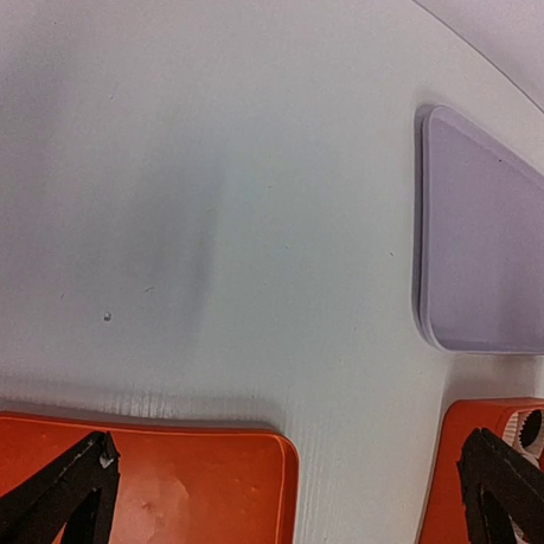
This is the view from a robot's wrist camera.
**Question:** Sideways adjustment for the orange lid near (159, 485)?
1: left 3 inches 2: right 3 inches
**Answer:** 1

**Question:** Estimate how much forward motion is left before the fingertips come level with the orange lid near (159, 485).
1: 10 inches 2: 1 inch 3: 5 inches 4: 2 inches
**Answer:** 4

